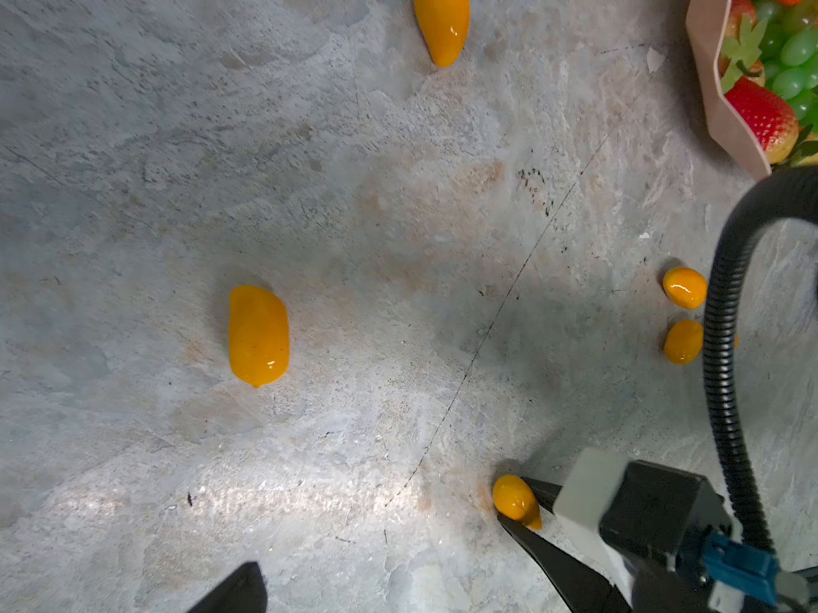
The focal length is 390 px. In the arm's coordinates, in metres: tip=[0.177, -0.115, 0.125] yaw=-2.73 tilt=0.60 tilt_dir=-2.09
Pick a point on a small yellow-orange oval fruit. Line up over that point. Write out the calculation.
Small yellow-orange oval fruit: pixel (515, 498)
Where the gripper would land: (337, 434)
Gap right in the image: about 0.098 m
Gap up in the image: about -0.047 m
Image right, in the arm's axes = (cos(yaw), sin(yaw)) = (cos(-2.73), sin(-2.73)) = (-0.916, -0.400)
Image up, in the arm's axes = (-sin(yaw), cos(yaw)) = (0.400, -0.916)
Move = gap right * image right + gap up * image up = 0.098 * (-0.916, -0.400) + (-0.047) * (0.400, -0.916) = (-0.109, 0.004) m
Goal = tip + move = (0.177, -0.115) + (-0.109, 0.004) = (0.068, -0.111) m
Distance to move = sqrt((-0.109)^2 + 0.004^2) = 0.109 m
Lined up before moving (within 0.02 m)? 0.109 >= 0.02, so no
